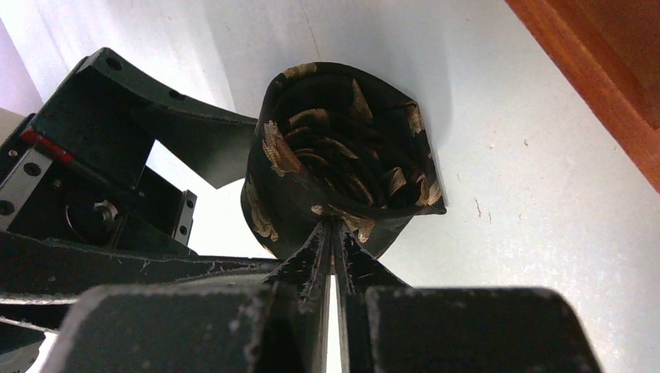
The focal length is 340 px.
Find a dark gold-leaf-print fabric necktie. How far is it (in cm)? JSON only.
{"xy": [342, 166], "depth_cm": 16.9}
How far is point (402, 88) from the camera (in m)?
0.159
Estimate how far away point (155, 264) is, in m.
0.124
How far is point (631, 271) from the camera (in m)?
0.129
